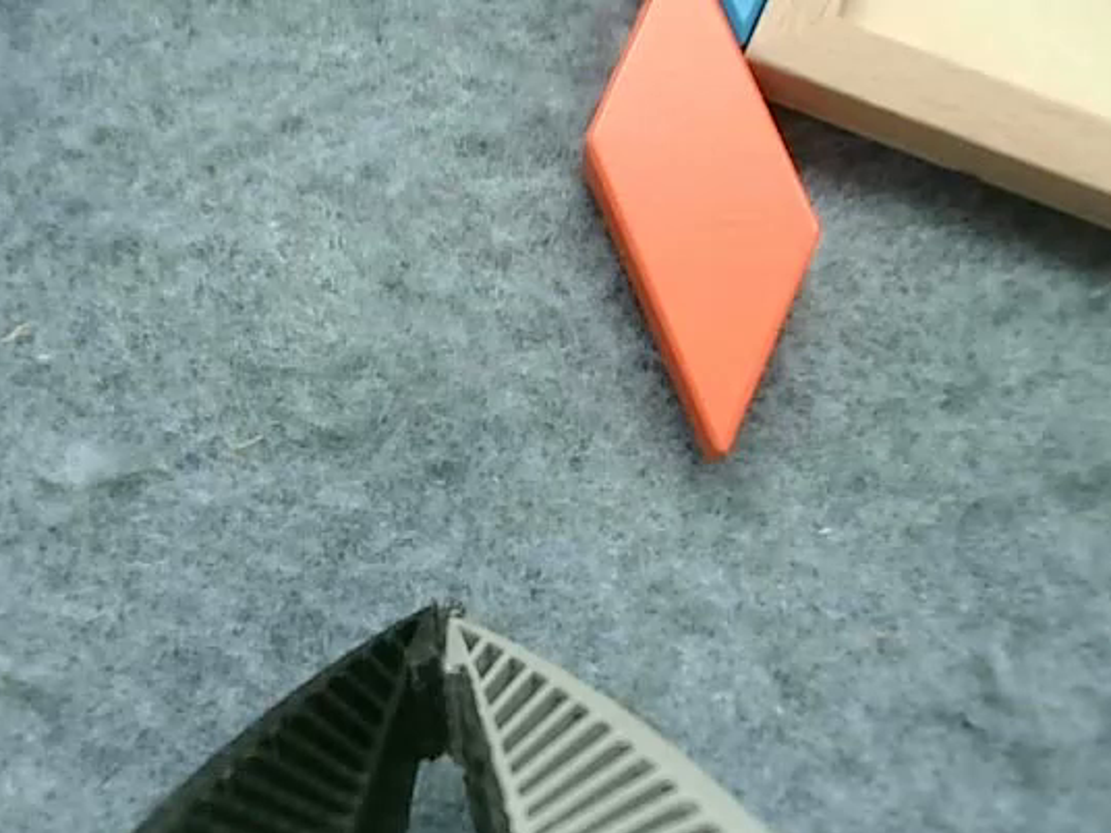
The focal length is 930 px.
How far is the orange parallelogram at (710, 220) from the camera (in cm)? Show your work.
Actual size: about 2.7 cm
Opposite edges: (614, 244), (809, 197)
Apparent size = sqrt((809 - 614)^2 + (244 - 197)^2) = 201 px
Distance from the camera = focal length * actual size / apparent size = 930 * 2.7 / 201 = 12.5 cm
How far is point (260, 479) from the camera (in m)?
0.137
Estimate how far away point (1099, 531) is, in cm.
12.9
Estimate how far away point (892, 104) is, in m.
0.128
